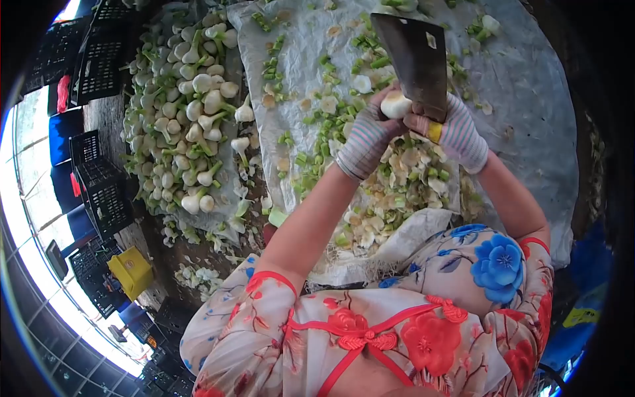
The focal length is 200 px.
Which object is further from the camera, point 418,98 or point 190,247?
point 190,247

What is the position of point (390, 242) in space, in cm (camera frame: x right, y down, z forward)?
(17.0, 8.2, 39.9)

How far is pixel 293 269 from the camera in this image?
285 millimetres

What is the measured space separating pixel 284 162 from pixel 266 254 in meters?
0.291

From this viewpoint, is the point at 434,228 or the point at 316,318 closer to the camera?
the point at 316,318

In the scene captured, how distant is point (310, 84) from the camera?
0.421 meters

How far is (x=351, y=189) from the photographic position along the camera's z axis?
0.276 metres

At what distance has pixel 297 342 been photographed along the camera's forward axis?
0.575 feet

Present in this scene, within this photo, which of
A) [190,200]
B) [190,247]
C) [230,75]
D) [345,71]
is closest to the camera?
[345,71]

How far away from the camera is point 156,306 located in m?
1.413

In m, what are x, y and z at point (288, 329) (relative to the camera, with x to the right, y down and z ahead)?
(-0.022, 0.138, 0.191)

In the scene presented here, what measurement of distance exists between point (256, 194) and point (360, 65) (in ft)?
1.468

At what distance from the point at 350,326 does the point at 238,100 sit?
22.48 inches

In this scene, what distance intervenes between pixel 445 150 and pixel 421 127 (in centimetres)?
3.9

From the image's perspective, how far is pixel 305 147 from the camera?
48.1 centimetres

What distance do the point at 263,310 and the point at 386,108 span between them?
0.289 meters

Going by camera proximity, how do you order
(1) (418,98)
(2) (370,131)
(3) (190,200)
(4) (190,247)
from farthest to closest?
(4) (190,247) → (3) (190,200) → (2) (370,131) → (1) (418,98)

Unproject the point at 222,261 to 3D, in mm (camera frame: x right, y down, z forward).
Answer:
(-378, 251, 803)

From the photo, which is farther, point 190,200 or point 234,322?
point 190,200

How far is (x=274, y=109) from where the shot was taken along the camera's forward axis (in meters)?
0.461

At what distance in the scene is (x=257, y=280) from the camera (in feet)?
0.830

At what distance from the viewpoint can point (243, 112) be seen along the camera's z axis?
0.448 metres

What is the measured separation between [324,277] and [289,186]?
0.246 meters
